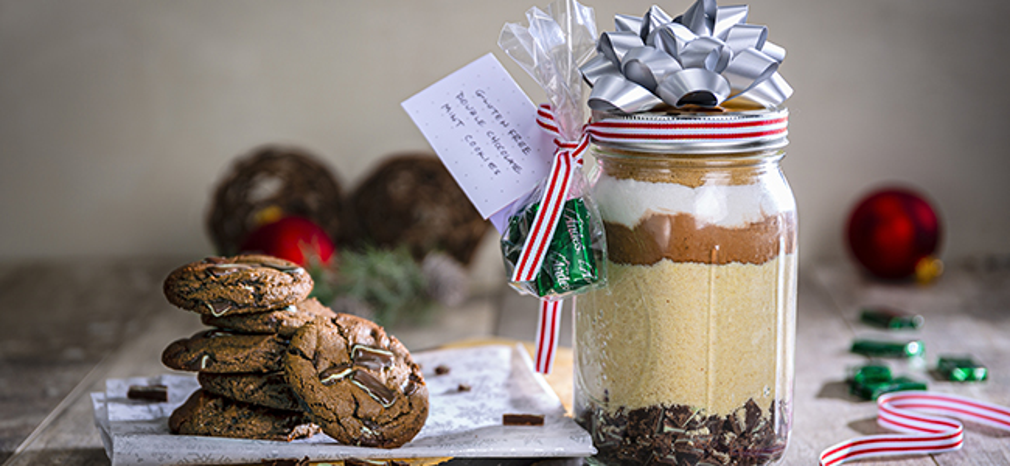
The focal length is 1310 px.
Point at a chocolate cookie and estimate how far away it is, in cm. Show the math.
Pixel: (236, 285)
Edge pixels: (163, 288), (311, 281)
Size in pixels = √((311 - 163)² + (288 - 281)²) = 148 px
Physical size ≈ 6.6 cm
Distance = focal length × physical size / size in pixels = 1310 × 6.6 / 148 = 58.4 cm
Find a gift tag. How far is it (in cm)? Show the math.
Pixel: (484, 134)
Edge pixels: (449, 75), (519, 198)
Size in pixels = √((519 - 449)² + (198 - 75)²) = 142 px
Physical size ≈ 6.5 cm
Distance = focal length × physical size / size in pixels = 1310 × 6.5 / 142 = 60.0 cm
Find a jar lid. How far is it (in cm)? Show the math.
Pixel: (692, 131)
Edge pixels: (588, 131), (787, 131)
Size in pixels = 787 - 588 = 199 px
Physical size ≈ 8.4 cm
Distance = focal length × physical size / size in pixels = 1310 × 8.4 / 199 = 55.3 cm
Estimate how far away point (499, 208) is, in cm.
59.5
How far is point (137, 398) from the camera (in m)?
0.644
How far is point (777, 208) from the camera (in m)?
0.570
